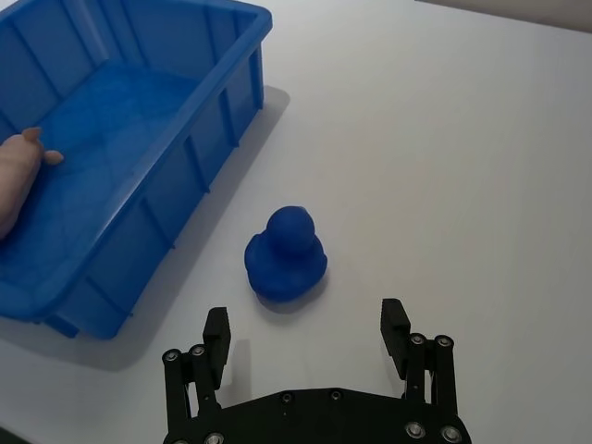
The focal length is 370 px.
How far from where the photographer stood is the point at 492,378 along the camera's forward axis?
0.20 metres

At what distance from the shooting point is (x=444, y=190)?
268 mm

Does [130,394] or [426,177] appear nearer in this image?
[130,394]

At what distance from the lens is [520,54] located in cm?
36.1

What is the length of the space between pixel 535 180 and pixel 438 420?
23.8 cm

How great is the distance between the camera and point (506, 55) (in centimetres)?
36.0

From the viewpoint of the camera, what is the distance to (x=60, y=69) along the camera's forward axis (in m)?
0.30

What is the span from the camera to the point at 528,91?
33.2 cm

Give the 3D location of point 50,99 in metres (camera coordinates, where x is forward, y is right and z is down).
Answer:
(0.296, -0.200, -0.101)

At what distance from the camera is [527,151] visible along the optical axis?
0.952 feet

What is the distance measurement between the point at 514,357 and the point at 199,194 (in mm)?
216

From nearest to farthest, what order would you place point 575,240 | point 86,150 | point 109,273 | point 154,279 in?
point 109,273 < point 154,279 < point 575,240 < point 86,150

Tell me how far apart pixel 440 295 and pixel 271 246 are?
10.9 centimetres

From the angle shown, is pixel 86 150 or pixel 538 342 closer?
pixel 538 342

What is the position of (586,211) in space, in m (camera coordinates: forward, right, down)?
(0.258, 0.209, -0.008)

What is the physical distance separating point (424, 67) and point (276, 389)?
0.32 metres

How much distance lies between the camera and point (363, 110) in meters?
0.32

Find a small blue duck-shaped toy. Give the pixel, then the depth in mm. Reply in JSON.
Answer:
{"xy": [288, 259], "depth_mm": 199}
